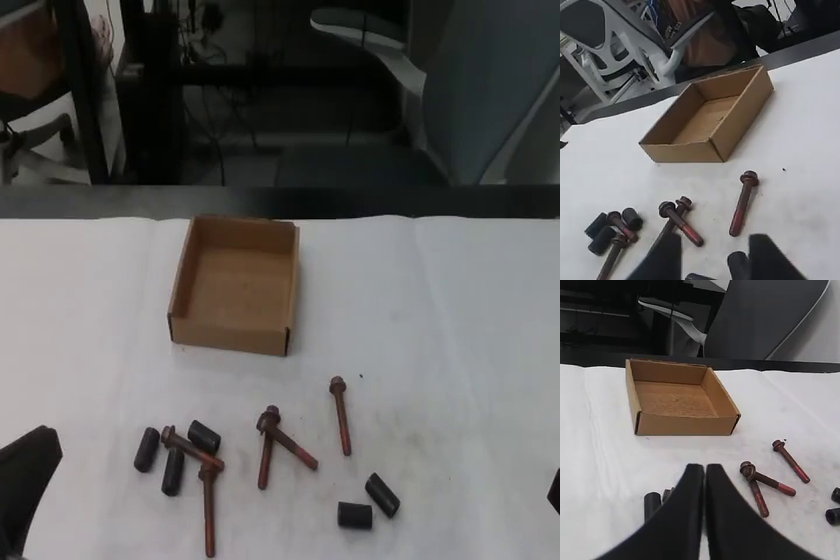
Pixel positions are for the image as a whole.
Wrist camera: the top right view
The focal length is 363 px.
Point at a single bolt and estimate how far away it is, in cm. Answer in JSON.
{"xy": [741, 202], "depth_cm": 36.7}
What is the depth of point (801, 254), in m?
0.29
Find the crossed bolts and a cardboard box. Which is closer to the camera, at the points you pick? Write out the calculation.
Crossed bolts: at (682, 223), depth ≈ 38.4 cm
Cardboard box: at (682, 152), depth ≈ 48.3 cm
Compare the depths: 38.4 < 48.3
Answer: crossed bolts
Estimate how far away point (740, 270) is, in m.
0.30
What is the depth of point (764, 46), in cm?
188.7
